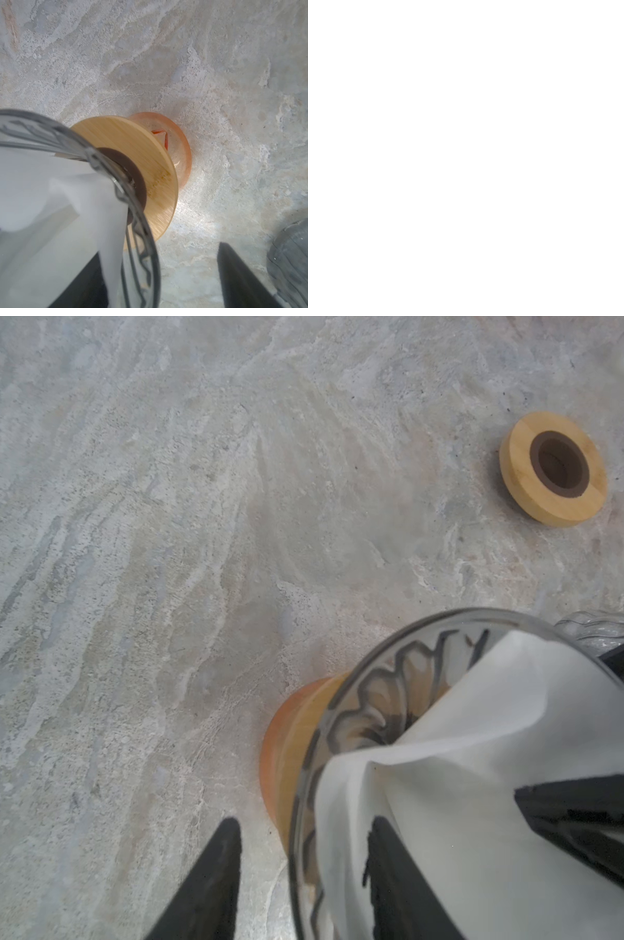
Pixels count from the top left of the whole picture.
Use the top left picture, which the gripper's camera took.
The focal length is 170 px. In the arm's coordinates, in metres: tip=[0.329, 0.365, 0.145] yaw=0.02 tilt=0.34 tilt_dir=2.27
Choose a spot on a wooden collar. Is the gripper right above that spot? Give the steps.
Wooden collar: pixel (146, 149)
Spot straight below the gripper: (173, 222)
Offset right in the image ≈ -0.018 m
Offset up in the image ≈ 0.048 m
Image right, in the arm's axes = (cos(yaw), sin(yaw)) = (cos(0.02), sin(0.02)) = (1.000, 0.020)
Image up, in the arm's axes = (-sin(yaw), cos(yaw)) = (-0.020, 1.000)
Move = offset right * image right + offset up * image up = -0.018 * (1.000, 0.020) + 0.048 * (-0.020, 1.000) = (-0.019, 0.048) m
Goal = tip + move = (0.329, 0.365) + (-0.019, 0.048) = (0.310, 0.413) m
Length of the move = sqrt((-0.019)^2 + 0.048^2) = 0.052 m
Lined up (within 0.02 m)? 0.052 >= 0.02, so no
